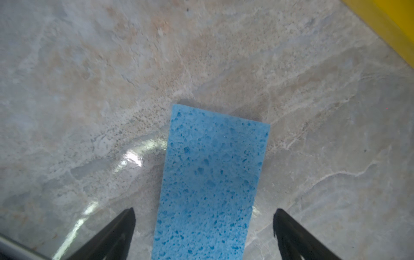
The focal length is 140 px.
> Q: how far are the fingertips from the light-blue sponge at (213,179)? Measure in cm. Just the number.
2.5
